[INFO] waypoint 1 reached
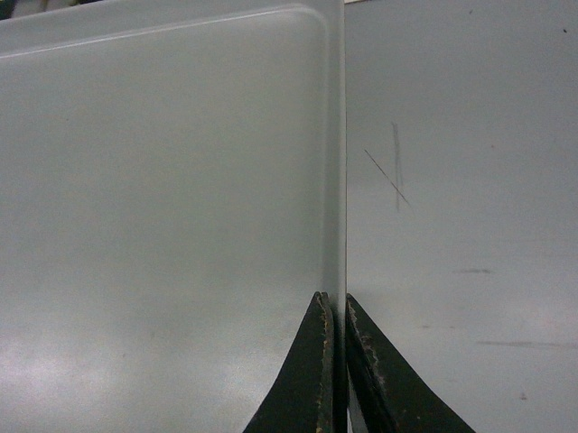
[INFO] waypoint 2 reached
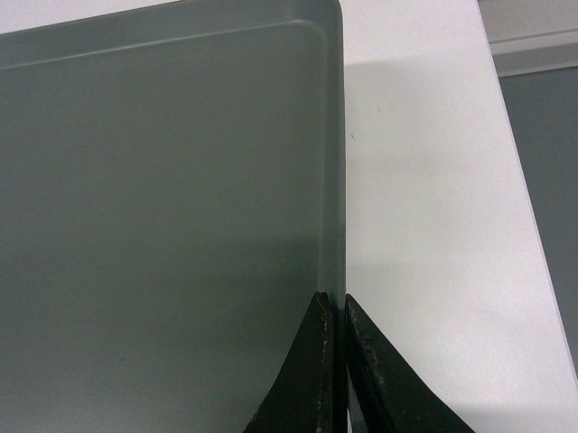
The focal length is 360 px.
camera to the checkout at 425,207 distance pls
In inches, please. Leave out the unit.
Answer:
8.5
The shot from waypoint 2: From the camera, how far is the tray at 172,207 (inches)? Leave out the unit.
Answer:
5.6
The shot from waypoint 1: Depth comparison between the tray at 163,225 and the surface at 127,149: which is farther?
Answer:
surface at 127,149
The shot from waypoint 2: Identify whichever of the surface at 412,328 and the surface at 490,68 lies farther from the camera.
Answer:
surface at 490,68
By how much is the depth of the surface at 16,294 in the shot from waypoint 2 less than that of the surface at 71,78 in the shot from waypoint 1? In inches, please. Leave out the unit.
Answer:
2.2
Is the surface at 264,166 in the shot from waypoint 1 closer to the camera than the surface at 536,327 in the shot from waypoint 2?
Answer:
yes
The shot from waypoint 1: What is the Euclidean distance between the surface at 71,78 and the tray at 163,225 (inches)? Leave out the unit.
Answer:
4.7
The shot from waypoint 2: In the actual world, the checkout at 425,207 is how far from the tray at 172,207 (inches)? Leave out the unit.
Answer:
5.8
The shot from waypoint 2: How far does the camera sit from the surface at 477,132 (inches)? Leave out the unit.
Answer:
9.0
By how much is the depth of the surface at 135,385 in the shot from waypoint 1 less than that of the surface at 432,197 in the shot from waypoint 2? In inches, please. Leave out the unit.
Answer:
4.3
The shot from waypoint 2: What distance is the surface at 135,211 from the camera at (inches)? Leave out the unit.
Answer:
5.7
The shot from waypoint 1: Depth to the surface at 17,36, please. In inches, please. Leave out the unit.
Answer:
8.2
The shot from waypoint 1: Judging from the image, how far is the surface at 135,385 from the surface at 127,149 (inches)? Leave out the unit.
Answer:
3.9
